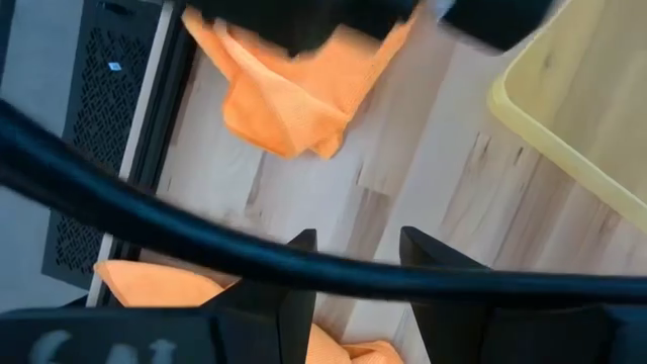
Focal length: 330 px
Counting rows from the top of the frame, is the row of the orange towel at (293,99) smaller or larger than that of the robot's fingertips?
smaller
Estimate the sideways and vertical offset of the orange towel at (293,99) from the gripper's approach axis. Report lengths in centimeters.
left 3.7 centimeters; up 3.1 centimeters
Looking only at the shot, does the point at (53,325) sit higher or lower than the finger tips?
lower
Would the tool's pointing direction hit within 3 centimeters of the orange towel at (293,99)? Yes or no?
no
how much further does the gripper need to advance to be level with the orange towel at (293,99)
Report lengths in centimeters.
17.1 centimeters
